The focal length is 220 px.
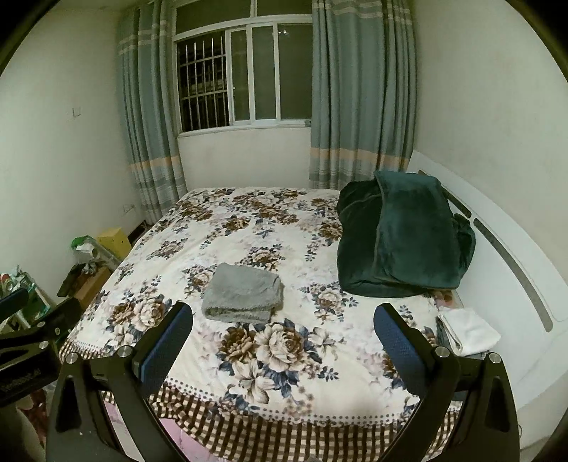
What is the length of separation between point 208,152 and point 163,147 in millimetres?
429

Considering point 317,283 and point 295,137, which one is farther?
point 295,137

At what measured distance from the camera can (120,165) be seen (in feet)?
5.199

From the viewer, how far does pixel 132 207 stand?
1860mm

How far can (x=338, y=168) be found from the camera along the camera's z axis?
164.3 centimetres

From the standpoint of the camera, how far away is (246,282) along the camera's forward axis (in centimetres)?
88.8

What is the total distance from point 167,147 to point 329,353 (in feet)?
6.492

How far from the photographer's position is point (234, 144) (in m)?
1.689

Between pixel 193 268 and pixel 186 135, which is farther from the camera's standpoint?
pixel 186 135

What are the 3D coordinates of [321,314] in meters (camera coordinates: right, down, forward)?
(0.136, 0.269, 0.775)

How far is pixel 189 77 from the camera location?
145.9 cm

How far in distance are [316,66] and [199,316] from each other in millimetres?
1715

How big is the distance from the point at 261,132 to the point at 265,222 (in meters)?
0.861

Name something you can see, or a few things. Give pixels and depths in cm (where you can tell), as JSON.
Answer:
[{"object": "folded white cloth", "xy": [470, 331]}, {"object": "white headboard", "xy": [515, 270]}, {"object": "dark green blanket", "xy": [405, 235], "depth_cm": 76.4}]

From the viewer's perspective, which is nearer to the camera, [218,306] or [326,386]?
[326,386]

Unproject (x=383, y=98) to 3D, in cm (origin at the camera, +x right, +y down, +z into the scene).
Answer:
(72.4, -106.0, 122.3)

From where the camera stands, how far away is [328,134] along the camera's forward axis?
1.488 meters

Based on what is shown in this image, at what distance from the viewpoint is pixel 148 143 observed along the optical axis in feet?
5.073
